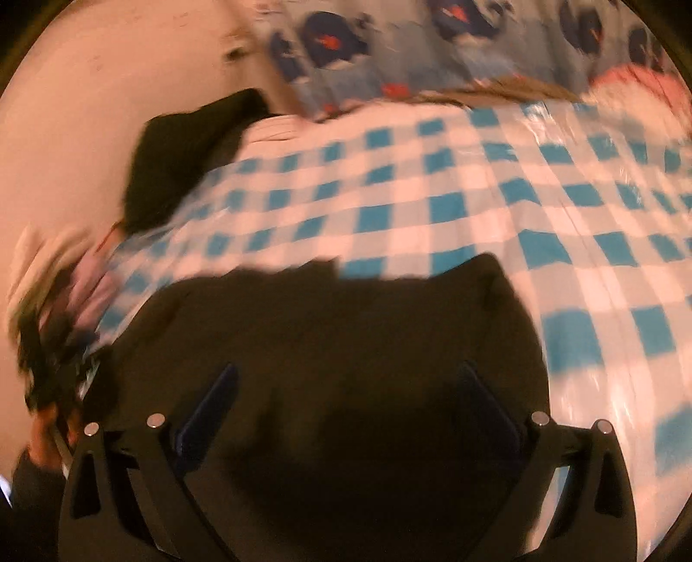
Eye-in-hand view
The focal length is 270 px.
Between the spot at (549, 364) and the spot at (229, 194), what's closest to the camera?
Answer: The spot at (549, 364).
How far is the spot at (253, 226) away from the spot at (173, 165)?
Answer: 412 mm.
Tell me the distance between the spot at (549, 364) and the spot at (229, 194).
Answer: 653 mm.
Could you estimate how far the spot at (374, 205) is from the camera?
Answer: 409 mm.
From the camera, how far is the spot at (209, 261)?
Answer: 501 mm.
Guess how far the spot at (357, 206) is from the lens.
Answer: 425 mm.
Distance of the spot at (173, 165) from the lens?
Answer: 610 mm.
